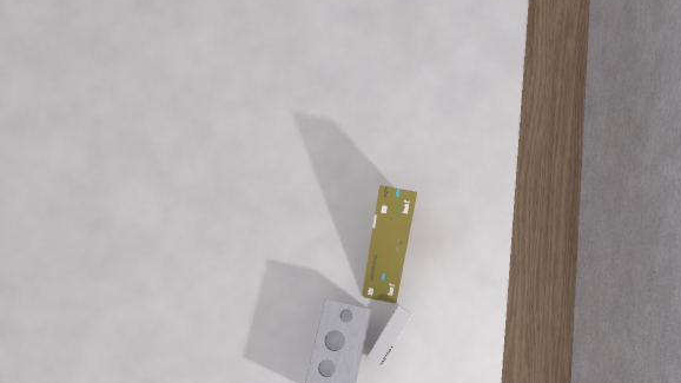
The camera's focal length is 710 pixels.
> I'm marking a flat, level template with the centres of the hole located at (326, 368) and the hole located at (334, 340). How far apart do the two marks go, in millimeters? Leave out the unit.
31
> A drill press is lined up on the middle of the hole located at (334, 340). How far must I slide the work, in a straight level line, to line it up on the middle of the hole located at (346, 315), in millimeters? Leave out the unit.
30
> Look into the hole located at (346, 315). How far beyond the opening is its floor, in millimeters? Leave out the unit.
16
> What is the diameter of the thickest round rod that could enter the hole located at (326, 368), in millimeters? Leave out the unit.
19
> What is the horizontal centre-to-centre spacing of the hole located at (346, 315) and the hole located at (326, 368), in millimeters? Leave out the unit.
61
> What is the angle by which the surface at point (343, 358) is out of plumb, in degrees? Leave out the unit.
90
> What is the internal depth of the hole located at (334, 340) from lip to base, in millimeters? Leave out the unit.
24
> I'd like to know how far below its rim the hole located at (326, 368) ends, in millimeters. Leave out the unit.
17
